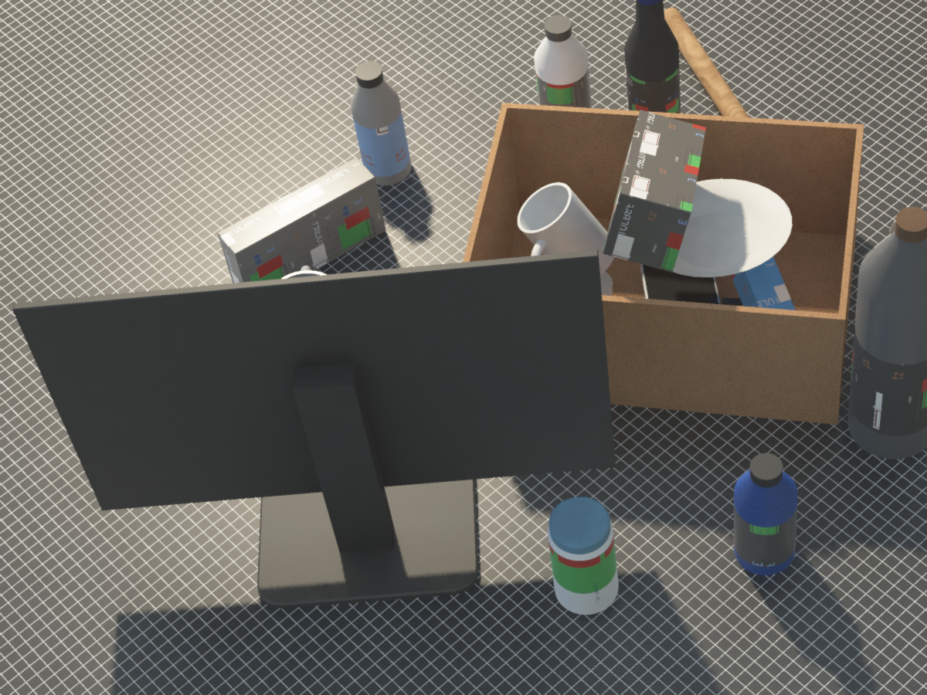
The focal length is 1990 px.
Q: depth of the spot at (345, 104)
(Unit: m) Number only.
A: 2.40
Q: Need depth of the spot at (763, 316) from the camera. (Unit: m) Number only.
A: 1.92
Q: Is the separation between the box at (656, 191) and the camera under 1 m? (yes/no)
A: no
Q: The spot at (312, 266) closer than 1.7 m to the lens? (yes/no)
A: no
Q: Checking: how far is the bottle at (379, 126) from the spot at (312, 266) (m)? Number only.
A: 0.17
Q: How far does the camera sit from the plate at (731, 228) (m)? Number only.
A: 2.06
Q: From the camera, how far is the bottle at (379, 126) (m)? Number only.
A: 2.23
